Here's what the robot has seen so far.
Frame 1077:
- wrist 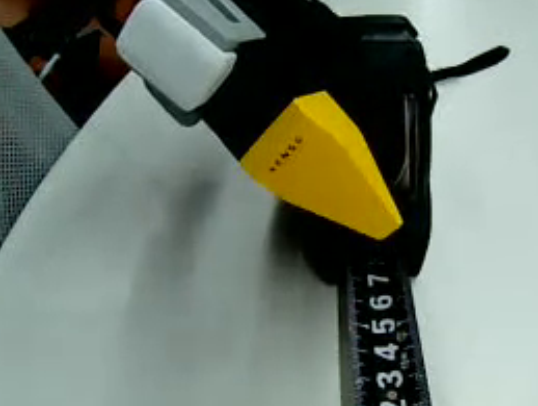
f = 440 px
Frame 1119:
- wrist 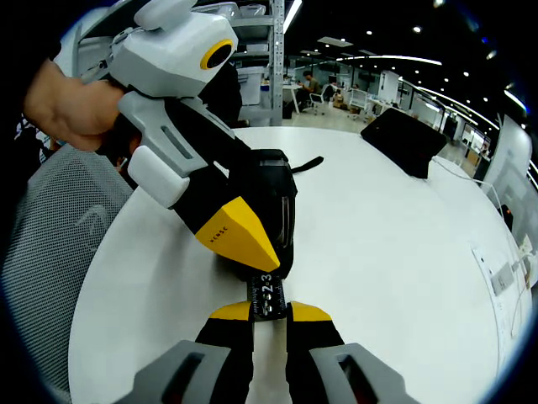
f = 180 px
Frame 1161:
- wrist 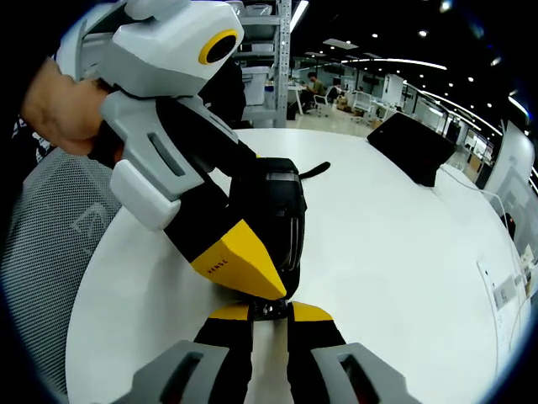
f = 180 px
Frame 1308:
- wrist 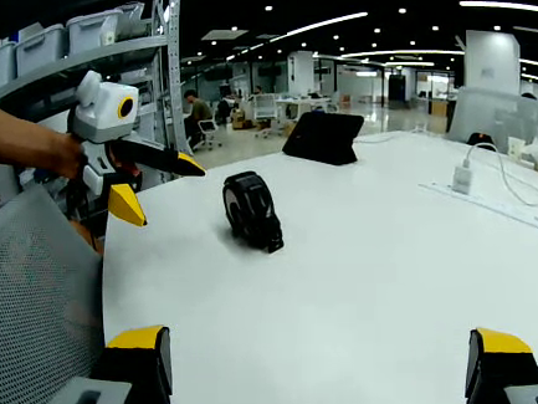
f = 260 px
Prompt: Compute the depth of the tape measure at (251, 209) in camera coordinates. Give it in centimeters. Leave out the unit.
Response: 31.9

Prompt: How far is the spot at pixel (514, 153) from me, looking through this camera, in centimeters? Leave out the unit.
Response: 57.7

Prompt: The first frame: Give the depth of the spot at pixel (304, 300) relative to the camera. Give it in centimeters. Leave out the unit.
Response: 17.5

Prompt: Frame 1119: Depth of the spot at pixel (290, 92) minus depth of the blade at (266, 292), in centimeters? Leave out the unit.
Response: 311.4

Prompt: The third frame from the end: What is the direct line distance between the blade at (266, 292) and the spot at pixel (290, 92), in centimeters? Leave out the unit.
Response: 415.2

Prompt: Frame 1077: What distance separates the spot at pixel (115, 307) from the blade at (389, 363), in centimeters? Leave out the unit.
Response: 13.1

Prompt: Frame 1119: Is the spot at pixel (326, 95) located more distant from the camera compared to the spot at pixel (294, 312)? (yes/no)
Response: Yes.

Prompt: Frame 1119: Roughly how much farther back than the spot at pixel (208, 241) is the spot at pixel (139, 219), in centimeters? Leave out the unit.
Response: 10.2

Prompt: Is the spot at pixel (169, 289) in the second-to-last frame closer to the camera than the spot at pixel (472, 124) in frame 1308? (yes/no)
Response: Yes.

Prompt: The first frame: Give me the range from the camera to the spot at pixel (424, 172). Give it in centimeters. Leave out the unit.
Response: 14.8

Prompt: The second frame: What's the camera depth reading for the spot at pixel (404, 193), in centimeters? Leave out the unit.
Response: 25.2

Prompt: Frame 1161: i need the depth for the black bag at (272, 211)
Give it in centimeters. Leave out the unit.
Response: 9.0

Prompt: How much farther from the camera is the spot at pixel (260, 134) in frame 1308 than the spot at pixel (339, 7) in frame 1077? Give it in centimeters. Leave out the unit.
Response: 421.0

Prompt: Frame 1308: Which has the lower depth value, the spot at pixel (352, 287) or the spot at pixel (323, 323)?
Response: spot at pixel (323, 323)

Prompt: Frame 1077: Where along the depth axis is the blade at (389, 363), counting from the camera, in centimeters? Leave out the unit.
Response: 12.0

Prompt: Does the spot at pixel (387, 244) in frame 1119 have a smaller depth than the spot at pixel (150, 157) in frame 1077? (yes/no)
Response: Yes.

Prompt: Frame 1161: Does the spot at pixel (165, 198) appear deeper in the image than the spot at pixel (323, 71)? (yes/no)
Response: No.

